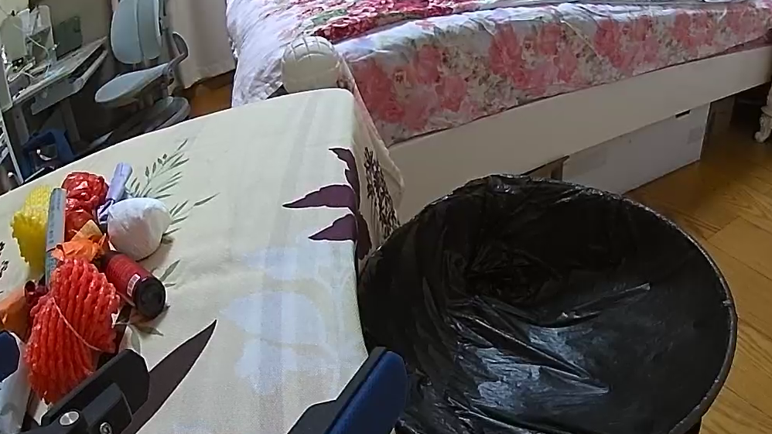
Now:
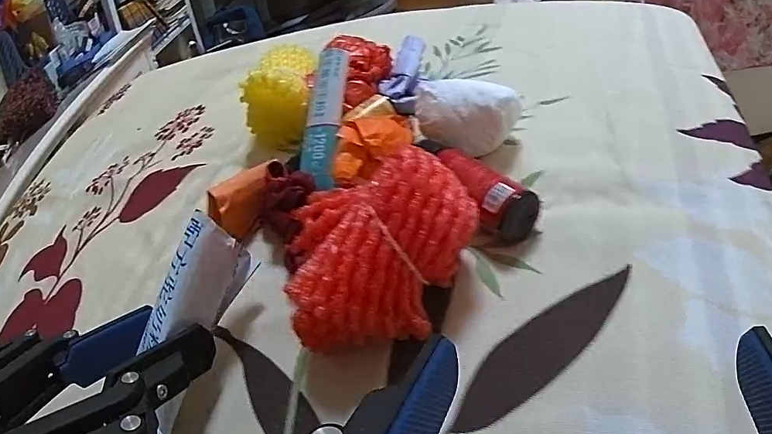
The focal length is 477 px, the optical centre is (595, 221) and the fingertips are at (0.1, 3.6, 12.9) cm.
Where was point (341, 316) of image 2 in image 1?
[45, 368]
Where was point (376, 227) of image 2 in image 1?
[54, 309]
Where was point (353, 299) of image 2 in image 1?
[50, 357]
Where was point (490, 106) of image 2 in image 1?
[139, 217]
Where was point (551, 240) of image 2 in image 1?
[174, 310]
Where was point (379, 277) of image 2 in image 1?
[59, 341]
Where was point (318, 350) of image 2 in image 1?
[42, 392]
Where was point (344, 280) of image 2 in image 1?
[43, 345]
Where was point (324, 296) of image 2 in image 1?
[35, 356]
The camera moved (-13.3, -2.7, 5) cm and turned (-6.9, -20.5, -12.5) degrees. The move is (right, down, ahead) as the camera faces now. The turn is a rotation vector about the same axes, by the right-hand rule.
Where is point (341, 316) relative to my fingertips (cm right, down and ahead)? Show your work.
Match in image 1: (45, 368)
Lens distortion: too large to triangulate
Depth ~ 13.0 cm
Right of the camera ~ -7.8 cm
Down from the camera ~ 2.9 cm
Offset = (right, down, depth) - fingertips = (-7.8, 2.9, 13.0) - (0.1, 3.6, 12.9) = (-7.9, -0.7, 0.1) cm
Between the fingers? no
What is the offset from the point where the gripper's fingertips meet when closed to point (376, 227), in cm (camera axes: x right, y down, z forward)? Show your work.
Match in image 1: (54, 309)
Lens distortion: too large to triangulate
Depth ~ 13.7 cm
Right of the camera ~ -6.8 cm
Down from the camera ~ 0.2 cm
Offset = (right, down, depth) - fingertips = (-6.8, 0.2, 13.7) - (0.1, 3.6, 12.9) = (-6.9, -3.4, 0.8) cm
Between the fingers? no
